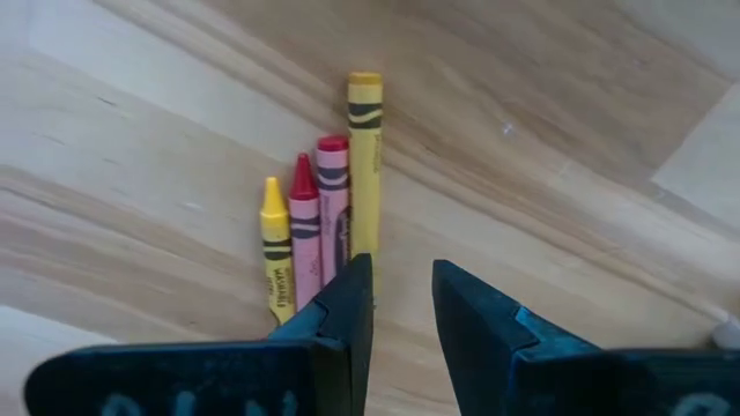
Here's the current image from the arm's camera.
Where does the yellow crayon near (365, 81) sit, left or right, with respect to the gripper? left
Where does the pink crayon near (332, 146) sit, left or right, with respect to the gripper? left
